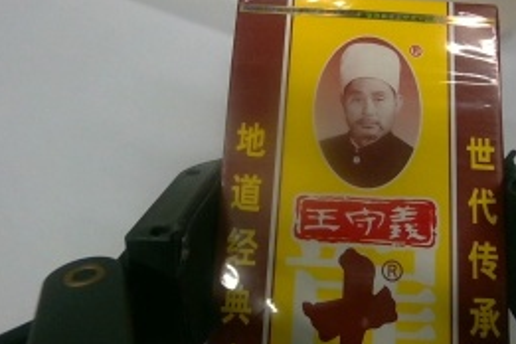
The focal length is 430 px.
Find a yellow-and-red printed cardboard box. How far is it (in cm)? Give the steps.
Position in the image: (362, 289)
Opposite edges: (224, 199), (503, 199)
Apparent size = 503 - 224 = 279 px
True size ≈ 5.5 cm
Depth = focal length * true size / apparent size = 430 * 5.5 / 279 = 8.5 cm
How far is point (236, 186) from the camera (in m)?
0.086
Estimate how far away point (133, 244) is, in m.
0.067
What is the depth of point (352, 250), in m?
0.083
